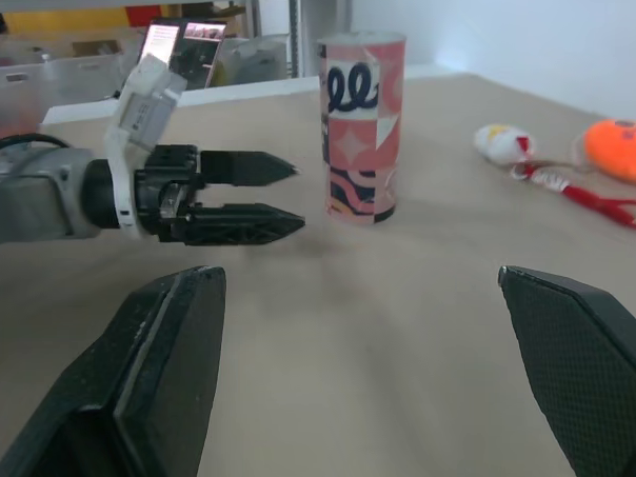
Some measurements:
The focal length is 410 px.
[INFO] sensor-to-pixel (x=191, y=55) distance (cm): 97.5
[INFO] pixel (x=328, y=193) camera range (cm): 36.2
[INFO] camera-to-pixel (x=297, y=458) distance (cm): 19.2
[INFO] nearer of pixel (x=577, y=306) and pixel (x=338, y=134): pixel (x=577, y=306)
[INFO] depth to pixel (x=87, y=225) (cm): 27.1
